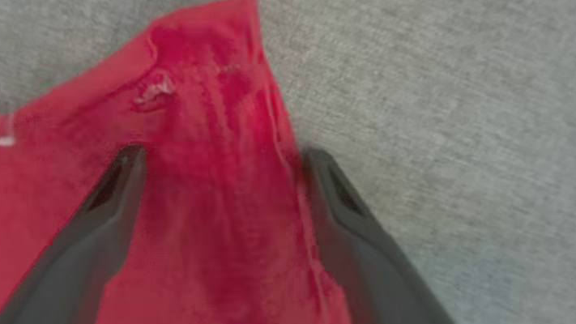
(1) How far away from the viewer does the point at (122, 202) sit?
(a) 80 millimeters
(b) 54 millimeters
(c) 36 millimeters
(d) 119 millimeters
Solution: a
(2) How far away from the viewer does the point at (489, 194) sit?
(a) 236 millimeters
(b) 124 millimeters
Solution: b
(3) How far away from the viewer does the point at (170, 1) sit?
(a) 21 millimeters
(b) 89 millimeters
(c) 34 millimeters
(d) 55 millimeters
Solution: b
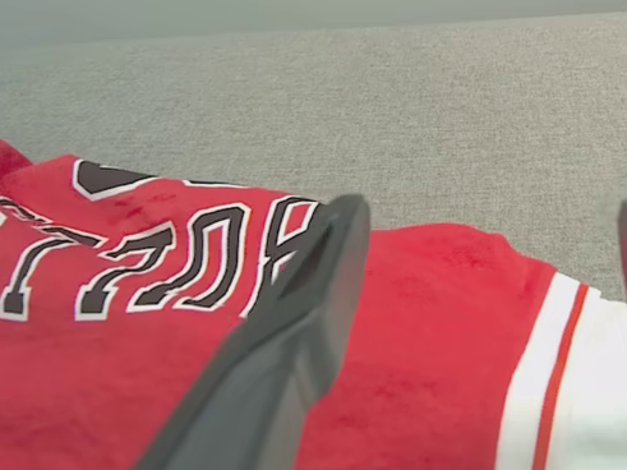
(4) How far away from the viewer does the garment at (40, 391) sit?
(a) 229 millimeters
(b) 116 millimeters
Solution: a
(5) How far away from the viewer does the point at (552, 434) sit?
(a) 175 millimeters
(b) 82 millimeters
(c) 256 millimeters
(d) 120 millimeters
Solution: a
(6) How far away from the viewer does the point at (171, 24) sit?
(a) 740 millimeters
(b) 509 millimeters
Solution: a
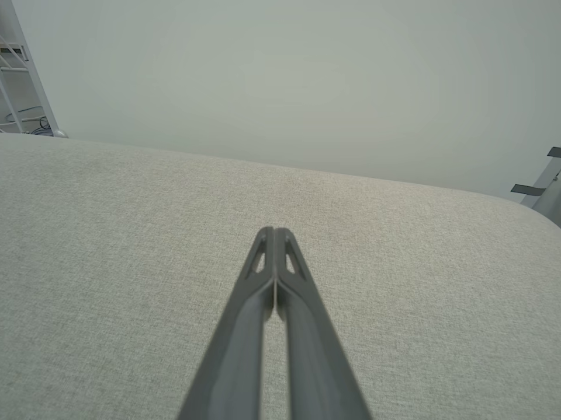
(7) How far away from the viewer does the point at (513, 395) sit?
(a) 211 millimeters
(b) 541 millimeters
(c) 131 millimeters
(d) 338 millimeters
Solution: a
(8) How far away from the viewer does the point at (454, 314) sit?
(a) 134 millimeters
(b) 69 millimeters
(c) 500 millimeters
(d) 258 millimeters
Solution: d
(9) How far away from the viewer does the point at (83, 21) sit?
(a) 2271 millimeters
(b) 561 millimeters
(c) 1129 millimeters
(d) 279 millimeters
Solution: b
